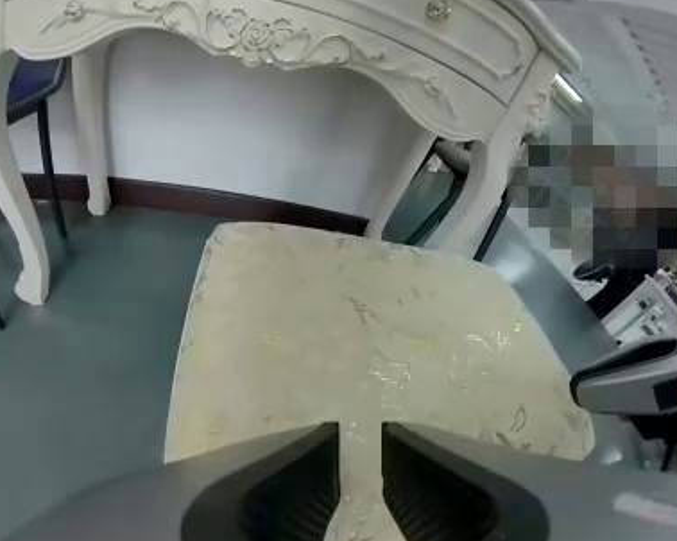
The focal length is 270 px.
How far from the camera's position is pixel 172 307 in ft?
2.004

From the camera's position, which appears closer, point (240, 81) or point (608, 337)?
point (240, 81)

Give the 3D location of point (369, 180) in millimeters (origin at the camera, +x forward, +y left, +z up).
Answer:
(913, -105, 314)

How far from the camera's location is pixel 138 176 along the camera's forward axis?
752 millimetres

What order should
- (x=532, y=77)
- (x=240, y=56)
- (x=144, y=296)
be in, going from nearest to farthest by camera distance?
1. (x=240, y=56)
2. (x=532, y=77)
3. (x=144, y=296)

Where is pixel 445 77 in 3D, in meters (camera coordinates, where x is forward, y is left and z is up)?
(0.333, -0.147, 0.281)

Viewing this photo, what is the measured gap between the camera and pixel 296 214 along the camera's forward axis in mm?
955

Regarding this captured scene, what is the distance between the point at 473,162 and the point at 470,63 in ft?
0.658

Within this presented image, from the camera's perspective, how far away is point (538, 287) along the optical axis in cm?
143.6

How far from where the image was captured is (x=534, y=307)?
1.234 m

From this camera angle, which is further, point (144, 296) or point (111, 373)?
point (144, 296)

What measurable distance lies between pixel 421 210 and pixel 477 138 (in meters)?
1.104

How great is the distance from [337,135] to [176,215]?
0.585 m

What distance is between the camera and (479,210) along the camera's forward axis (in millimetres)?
502

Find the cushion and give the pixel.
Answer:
(353, 337)

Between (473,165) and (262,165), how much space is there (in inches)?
24.26

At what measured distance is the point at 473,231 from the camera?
0.538 metres

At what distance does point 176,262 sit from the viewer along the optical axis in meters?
0.711
